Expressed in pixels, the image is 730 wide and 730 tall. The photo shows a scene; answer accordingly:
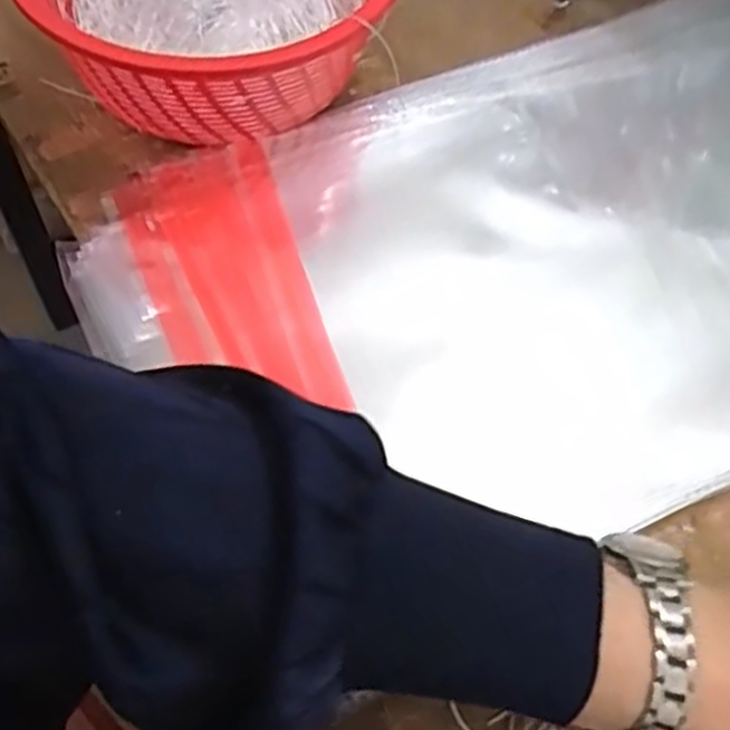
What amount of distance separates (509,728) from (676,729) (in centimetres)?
7.0

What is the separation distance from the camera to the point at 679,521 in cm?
34.5

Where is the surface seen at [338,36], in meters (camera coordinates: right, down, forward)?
(-0.012, -0.137, 0.357)

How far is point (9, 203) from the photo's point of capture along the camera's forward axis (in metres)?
1.236

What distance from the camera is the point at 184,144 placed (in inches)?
15.99

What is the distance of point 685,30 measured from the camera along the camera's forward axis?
0.464 metres

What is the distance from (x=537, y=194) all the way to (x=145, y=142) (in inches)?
7.48

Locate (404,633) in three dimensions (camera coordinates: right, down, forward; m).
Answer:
(0.011, 0.079, 0.252)

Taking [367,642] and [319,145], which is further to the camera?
[319,145]

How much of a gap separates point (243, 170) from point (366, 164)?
0.192 feet

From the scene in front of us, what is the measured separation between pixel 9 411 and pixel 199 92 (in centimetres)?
18.8

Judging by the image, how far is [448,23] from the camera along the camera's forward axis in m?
0.485

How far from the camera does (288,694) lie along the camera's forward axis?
0.234m

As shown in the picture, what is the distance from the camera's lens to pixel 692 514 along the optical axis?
13.64 inches

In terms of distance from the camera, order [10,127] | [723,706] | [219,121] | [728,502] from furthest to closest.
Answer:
[10,127] → [219,121] → [728,502] → [723,706]

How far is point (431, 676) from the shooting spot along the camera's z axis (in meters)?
0.257

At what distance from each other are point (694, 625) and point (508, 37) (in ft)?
1.132

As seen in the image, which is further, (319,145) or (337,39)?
(319,145)

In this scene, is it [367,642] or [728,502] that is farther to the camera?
[728,502]

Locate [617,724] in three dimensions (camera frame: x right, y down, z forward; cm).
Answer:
(7.1, 10.2, 24.6)

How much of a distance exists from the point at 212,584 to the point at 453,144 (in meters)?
0.257

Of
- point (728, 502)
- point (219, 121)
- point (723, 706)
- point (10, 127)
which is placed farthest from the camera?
point (10, 127)

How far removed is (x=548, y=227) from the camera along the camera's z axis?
40.4cm
